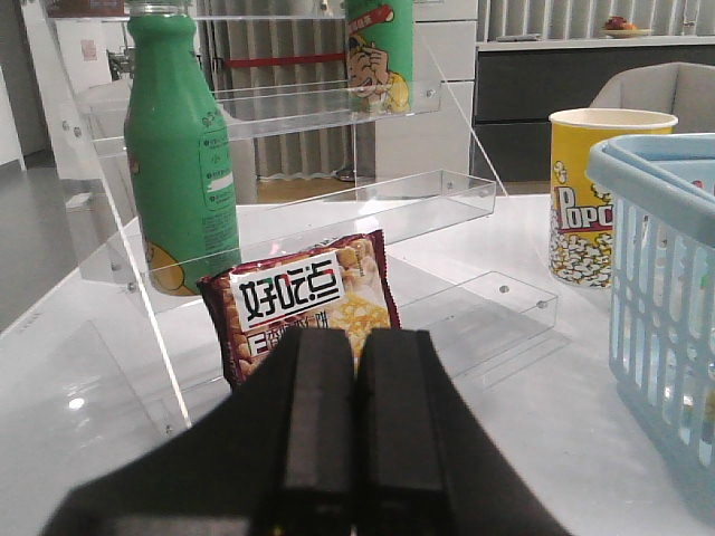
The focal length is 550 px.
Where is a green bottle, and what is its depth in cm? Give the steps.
Location: (179, 145)
Endpoints: (127, 152), (227, 139)
Span in the image = √((227 - 127)² + (152 - 139)²) = 101 px
Actual span ≈ 6.3 cm
Depth = focal length · actual span / span in the image = 550 · 6.3 / 101 = 34.3 cm
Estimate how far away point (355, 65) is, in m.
0.529
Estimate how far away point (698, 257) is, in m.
0.287
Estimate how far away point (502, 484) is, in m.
0.072
